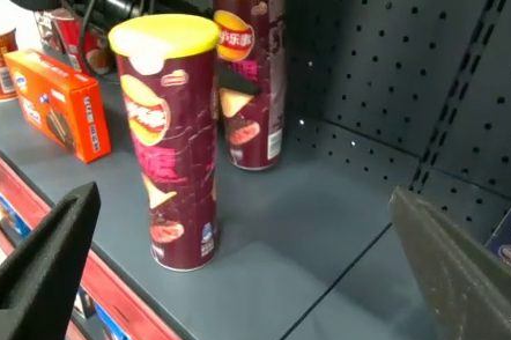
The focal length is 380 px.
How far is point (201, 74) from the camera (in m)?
0.251
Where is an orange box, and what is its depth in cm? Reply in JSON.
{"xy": [58, 93], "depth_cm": 44.9}
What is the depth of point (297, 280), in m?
0.342
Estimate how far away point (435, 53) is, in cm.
33.8
